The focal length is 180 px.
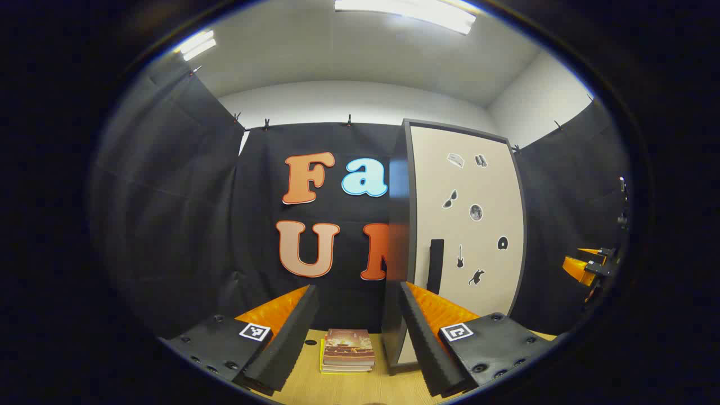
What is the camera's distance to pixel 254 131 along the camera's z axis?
990 mm

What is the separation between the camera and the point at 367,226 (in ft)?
2.760

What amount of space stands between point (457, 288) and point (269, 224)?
90.3cm

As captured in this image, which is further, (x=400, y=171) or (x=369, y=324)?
(x=369, y=324)

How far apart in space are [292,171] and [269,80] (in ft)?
6.392

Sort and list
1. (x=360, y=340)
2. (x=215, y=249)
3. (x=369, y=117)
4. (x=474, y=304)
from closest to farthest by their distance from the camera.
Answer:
(x=474, y=304) < (x=360, y=340) < (x=215, y=249) < (x=369, y=117)

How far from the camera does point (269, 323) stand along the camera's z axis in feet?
0.239

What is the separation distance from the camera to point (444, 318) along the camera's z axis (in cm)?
7.8

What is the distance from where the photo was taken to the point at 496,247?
396 millimetres

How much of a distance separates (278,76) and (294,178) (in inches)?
75.93

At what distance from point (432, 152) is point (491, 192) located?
23.1 centimetres

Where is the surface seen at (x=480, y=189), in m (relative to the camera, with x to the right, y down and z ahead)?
(0.356, -0.048, 0.434)

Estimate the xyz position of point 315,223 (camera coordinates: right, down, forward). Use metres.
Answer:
(-0.208, 0.107, 0.862)

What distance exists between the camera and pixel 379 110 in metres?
1.652

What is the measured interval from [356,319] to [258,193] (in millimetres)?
941

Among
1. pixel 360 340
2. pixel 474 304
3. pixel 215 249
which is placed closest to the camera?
pixel 474 304

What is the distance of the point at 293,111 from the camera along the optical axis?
163.4cm

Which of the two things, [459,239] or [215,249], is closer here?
[459,239]

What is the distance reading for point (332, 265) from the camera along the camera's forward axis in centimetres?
82.3

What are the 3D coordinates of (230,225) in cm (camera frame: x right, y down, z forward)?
(-68.7, 12.7, 78.4)

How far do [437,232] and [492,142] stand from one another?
1.444ft

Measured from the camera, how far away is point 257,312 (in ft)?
0.269
